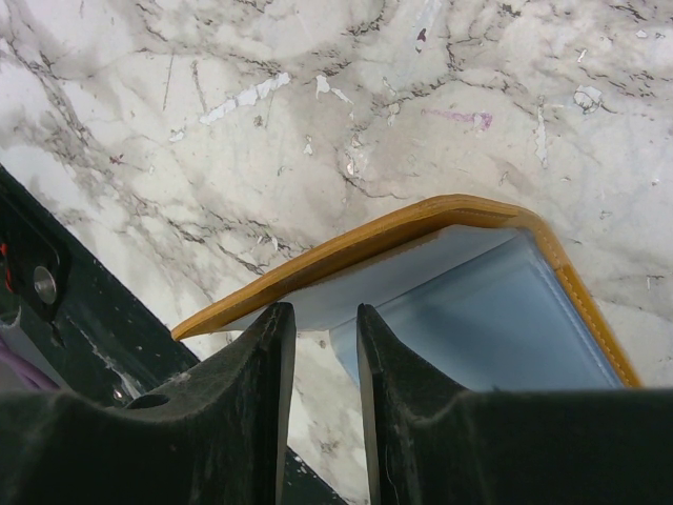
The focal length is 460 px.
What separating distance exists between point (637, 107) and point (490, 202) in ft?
0.171

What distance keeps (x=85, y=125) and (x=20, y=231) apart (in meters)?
0.120

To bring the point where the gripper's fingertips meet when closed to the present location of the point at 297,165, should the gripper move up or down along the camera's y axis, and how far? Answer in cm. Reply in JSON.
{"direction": "up", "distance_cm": 5.9}

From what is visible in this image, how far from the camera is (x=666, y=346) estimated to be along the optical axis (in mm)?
145

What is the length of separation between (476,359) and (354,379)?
0.205 ft

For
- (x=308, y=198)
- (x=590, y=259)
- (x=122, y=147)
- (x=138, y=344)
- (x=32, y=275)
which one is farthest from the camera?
(x=32, y=275)

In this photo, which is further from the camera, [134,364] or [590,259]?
[134,364]

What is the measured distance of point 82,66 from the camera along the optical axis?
0.275 metres

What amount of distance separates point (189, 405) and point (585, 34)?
15.3 centimetres

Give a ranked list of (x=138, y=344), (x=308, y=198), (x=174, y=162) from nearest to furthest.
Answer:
(x=308, y=198) → (x=174, y=162) → (x=138, y=344)

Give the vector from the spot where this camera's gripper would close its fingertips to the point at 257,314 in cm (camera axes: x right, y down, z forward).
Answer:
(-2.0, -0.1, -0.9)

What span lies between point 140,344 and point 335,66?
0.223 m

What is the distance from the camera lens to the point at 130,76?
0.254 meters

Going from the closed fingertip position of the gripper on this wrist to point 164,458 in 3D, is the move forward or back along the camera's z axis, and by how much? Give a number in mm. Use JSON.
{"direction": "back", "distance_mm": 101}

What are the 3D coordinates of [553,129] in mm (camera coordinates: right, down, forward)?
(72, -41, 150)

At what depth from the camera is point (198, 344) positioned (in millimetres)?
272

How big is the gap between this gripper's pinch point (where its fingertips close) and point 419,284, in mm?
46

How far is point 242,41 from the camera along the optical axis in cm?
20.9

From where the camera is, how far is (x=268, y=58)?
8.02 inches

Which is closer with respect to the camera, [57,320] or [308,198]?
[308,198]

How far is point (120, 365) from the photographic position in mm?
319

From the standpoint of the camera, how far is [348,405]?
8.68 inches

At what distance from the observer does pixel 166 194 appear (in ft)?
0.849

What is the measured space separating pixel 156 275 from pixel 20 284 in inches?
6.54

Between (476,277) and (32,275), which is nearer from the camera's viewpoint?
(476,277)

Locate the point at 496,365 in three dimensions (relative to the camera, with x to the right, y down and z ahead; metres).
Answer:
(0.060, 0.042, 0.169)

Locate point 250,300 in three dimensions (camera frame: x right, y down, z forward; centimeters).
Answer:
(-2.4, 1.3, 12.7)
